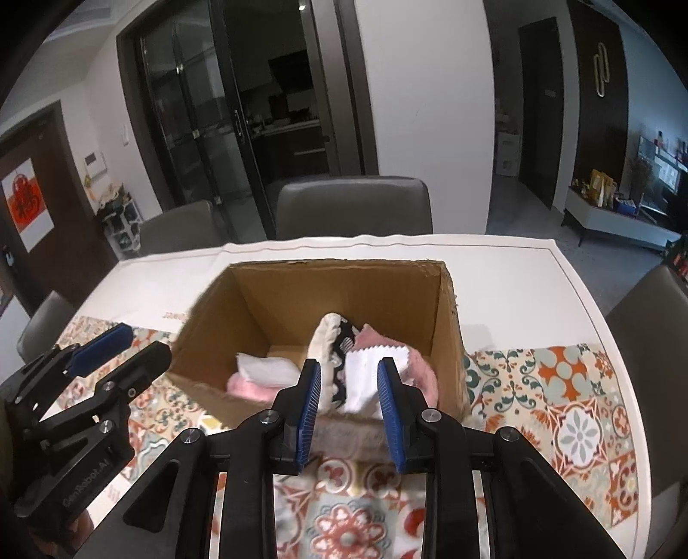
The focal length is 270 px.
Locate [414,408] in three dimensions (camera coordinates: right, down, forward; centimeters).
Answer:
(2.4, 4.1, 8.8)

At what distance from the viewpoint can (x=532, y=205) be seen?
211.4 cm

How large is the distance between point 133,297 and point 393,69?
1.31 meters

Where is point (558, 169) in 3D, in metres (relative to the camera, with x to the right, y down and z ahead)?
(2.017, -1.215, 1.719)

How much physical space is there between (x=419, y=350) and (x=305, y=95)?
362.9cm

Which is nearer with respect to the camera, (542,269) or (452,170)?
(542,269)

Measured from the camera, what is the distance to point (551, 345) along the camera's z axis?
0.29m

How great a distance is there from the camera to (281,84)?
2548 mm

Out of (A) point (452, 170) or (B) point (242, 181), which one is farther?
(B) point (242, 181)

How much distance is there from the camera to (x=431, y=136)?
103.4 centimetres

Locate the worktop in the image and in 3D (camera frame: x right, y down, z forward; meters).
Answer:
(516, 275), at (0.306, -0.037, 0.411)

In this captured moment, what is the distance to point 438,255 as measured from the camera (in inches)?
18.92

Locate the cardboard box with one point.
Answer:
(447, 327)

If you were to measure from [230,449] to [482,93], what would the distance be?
1384 millimetres

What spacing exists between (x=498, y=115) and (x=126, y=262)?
388.1 centimetres

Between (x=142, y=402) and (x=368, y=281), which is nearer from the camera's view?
(x=368, y=281)

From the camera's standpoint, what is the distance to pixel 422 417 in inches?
3.18

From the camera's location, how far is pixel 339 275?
0.26 m

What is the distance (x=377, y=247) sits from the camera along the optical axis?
52.5 centimetres
